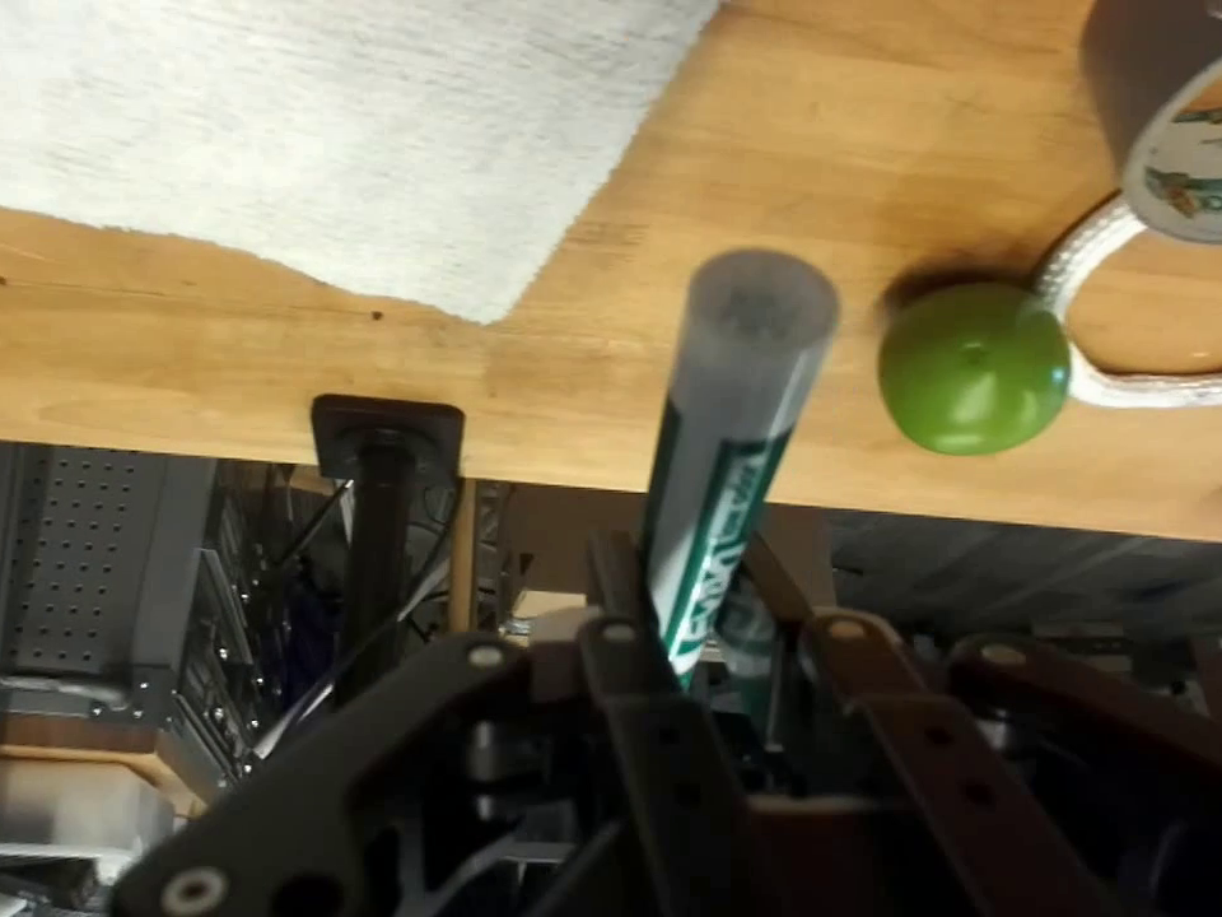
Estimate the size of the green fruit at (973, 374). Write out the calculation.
Actual size ~ 6.3 cm
Endpoints: (973, 284), (973, 454)
Size in pixels = 454 - 284 = 170 px
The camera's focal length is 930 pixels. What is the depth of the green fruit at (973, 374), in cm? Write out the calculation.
Depth = focal length * actual size / size in pixels = 930 * 6.3 / 170 = 34.5 cm
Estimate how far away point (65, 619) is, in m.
1.060
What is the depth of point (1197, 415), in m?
0.446
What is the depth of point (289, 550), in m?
2.218
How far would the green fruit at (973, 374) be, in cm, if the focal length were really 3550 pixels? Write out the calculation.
Depth = focal length * actual size / size in pixels = 3550 * 6.3 / 170 = 131.6 cm
